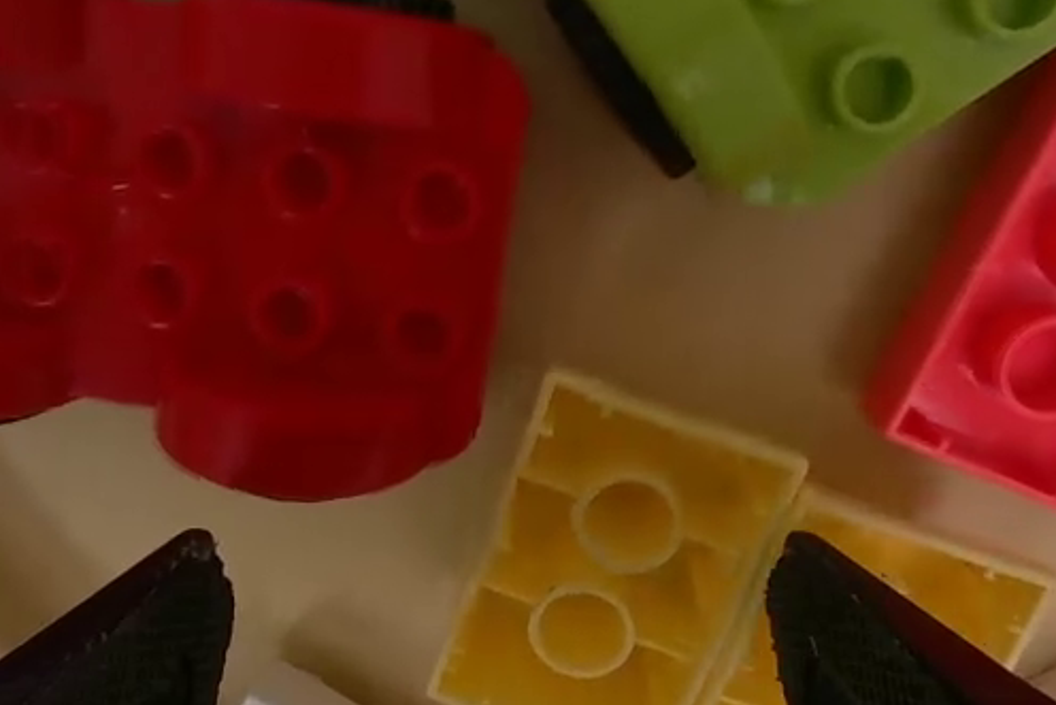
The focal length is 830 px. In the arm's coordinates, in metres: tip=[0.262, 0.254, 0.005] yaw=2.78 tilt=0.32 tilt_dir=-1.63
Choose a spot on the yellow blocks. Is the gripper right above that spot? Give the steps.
Yellow blocks: at (612, 580)
Where the gripper would land: (504, 533)
Error right in the picture ≈ 0.013 m
Error up in the picture ≈ -0.005 m
Picture right, in the arm's axes = (cos(yaw), sin(yaw)) = (cos(2.78), sin(2.78)) = (-0.935, 0.354)
Picture up, in the arm's axes = (-sin(yaw), cos(yaw)) = (-0.354, -0.935)
Move = error right · picture right + error up · picture up = 0.013 · (-0.935, 0.354) + (-0.005) · (-0.354, -0.935) = (-0.010, 0.009) m
New position = tip + move = (0.262, 0.254) + (-0.010, 0.009) = (0.252, 0.263) m
Length of the move = √((-0.010)² + 0.009²) = 0.013 m
Lined up (within 0.02 m)? 0.013 < 0.02, so yes
